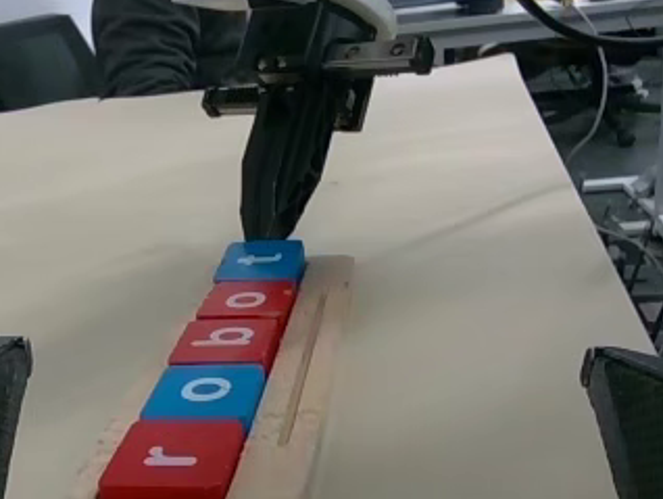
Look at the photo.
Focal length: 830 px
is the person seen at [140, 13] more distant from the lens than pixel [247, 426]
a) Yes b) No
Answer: a
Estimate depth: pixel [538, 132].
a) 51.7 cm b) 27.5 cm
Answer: a
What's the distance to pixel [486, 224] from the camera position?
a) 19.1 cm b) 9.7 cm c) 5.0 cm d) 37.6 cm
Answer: d
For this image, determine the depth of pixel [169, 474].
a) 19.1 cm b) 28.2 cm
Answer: a
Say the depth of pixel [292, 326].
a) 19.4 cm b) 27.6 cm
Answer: b
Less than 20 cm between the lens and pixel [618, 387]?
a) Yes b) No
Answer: a
